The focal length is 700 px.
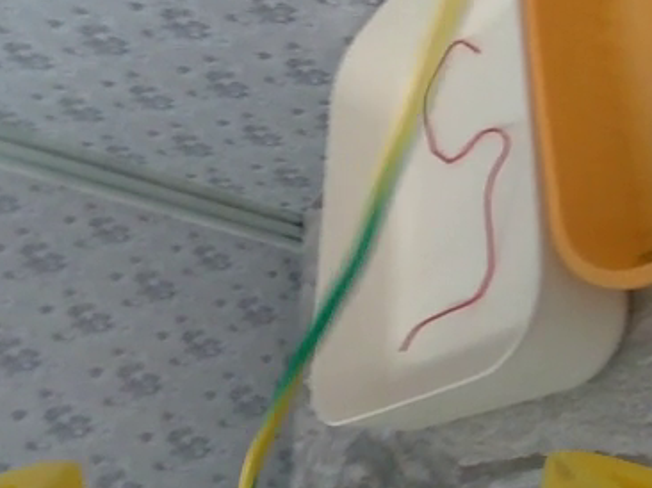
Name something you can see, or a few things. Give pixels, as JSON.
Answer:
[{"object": "red cable", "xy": [489, 219]}]

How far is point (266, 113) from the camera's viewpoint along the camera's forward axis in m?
0.755

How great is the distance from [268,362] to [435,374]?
348mm

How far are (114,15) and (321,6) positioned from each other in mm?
195

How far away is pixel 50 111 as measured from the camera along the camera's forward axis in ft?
2.490

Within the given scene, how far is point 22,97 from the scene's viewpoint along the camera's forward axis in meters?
0.740

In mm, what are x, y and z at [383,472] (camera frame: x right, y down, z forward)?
(46, 184, 564)

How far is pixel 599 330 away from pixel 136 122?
57.1 centimetres

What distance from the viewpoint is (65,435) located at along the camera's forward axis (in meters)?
0.693

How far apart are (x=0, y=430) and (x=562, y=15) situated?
0.610 m

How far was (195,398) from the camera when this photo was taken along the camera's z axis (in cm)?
77.5

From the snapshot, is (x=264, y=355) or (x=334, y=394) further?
(x=264, y=355)

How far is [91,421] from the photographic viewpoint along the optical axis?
71.1cm

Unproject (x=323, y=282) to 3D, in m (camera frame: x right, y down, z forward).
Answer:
(-0.003, 0.032, 0.581)

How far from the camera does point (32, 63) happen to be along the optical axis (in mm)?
698

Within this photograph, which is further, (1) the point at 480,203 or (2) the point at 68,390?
(2) the point at 68,390

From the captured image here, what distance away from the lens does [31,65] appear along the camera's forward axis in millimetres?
700

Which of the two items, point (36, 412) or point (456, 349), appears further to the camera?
point (36, 412)
